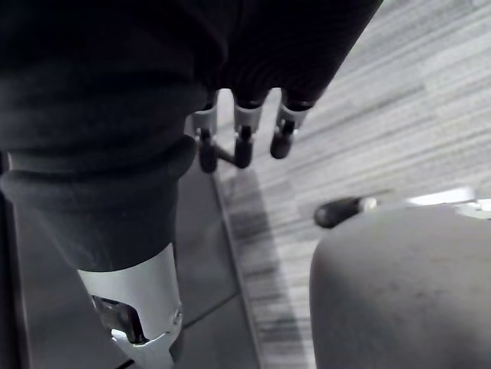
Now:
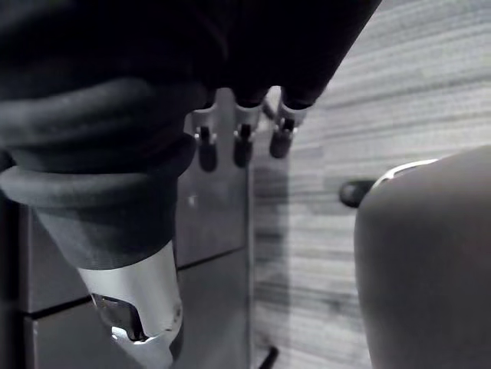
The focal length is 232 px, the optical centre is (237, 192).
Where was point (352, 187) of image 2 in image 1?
[324, 210]
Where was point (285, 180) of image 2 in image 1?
[263, 216]
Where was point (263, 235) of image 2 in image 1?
[254, 273]
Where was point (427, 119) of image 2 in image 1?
[368, 139]
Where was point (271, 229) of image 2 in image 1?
[261, 265]
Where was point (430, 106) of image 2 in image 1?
[367, 128]
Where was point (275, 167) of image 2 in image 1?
[253, 206]
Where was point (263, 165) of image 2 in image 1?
[239, 209]
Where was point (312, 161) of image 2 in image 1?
[284, 194]
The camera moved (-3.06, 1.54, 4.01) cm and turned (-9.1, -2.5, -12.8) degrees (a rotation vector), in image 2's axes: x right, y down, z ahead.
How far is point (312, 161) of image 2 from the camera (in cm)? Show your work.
Same point in image 1: (284, 194)
Lens distortion: small
Without the rotation = (284, 194) rotated by (9.1, 2.5, 12.8) degrees = (297, 169)
Shift in x = 297 - 312 = -15 px
Pixels from centre = 297 - 237 = 60 px
Depth = (focal length · move right - pixels from centre · move ahead) / shift = (232 · (-3.06) - 60 · 4.01) / (-15) = (-709.92 - 240.6) / (-15) = -950.52 / (-15) = 63.4 cm
